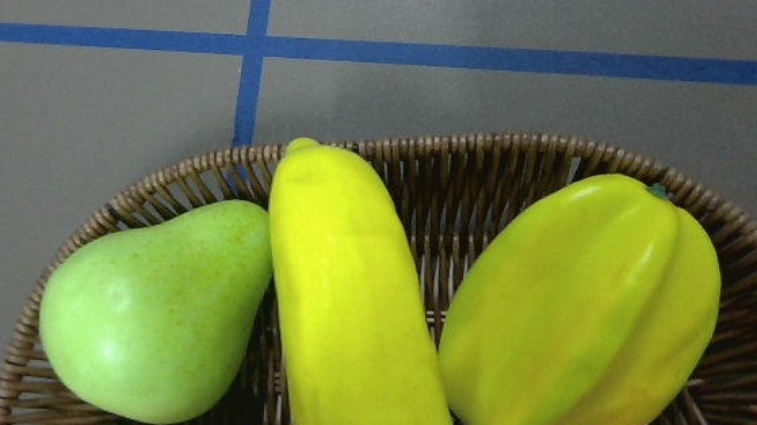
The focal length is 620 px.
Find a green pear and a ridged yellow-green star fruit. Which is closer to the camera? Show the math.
Green pear: pixel (149, 318), depth ~ 20.3 cm
Ridged yellow-green star fruit: pixel (581, 318), depth ~ 18.3 cm
Depths: 18.3 < 20.3
Answer: ridged yellow-green star fruit
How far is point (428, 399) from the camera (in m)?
0.14
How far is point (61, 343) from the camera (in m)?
0.21
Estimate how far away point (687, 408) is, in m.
0.23
